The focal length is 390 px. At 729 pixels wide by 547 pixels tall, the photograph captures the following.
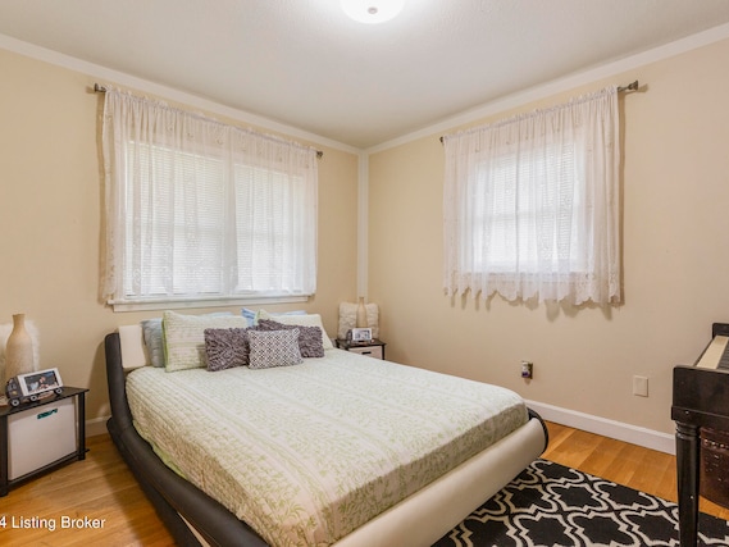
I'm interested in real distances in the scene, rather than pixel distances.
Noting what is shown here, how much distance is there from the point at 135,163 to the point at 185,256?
0.78 meters

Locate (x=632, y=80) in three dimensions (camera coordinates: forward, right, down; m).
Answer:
(2.64, 1.85, -1.34)

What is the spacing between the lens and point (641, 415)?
261 cm

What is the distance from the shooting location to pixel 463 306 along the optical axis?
11.8 feet

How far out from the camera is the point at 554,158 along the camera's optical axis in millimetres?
2951

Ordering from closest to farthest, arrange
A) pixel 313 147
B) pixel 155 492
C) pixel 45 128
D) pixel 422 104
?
pixel 155 492, pixel 45 128, pixel 422 104, pixel 313 147

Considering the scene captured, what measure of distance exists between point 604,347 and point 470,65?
88.5 inches

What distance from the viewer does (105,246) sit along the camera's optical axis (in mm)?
2816

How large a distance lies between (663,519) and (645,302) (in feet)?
4.42

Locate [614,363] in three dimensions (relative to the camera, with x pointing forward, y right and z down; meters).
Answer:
(2.73, 1.79, 0.64)

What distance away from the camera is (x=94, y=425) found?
9.14ft

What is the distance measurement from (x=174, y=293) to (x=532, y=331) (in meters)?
2.91

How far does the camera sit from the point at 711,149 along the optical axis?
2339mm

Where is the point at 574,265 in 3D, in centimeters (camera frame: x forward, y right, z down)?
(287, 158, -6)

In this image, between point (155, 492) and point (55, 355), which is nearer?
point (155, 492)

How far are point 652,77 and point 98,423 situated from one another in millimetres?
4543

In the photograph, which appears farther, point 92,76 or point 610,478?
point 92,76

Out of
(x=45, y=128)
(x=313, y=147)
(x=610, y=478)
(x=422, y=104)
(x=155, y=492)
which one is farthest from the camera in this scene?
(x=313, y=147)

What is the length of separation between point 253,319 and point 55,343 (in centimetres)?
132

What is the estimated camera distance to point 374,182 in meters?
4.46

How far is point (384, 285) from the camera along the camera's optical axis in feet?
14.3

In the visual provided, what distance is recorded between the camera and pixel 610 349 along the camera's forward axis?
275 centimetres

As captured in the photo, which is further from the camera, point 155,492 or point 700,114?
point 700,114
